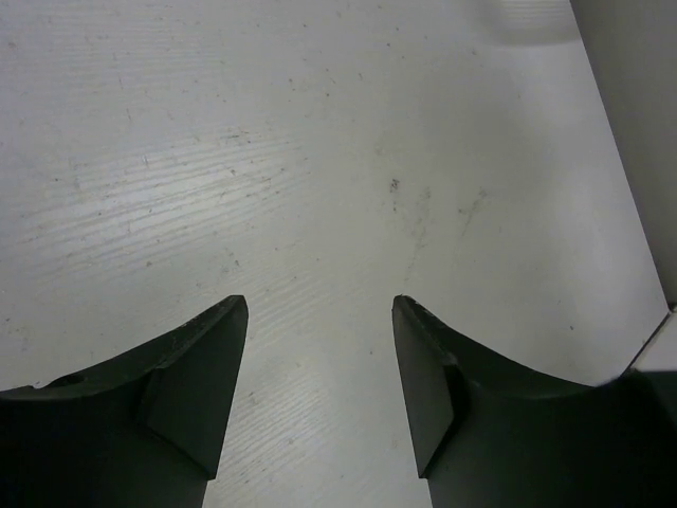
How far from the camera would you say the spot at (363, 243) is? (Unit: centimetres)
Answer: Somewhere near 27.1 cm.
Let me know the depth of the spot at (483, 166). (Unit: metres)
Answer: About 0.353 m from the camera.
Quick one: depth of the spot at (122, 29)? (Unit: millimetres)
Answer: It's about 205 mm away.
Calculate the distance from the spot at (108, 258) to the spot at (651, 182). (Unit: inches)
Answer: 24.7 in
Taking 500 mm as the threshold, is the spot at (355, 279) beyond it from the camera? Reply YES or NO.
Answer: NO
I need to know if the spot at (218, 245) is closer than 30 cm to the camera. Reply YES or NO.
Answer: YES
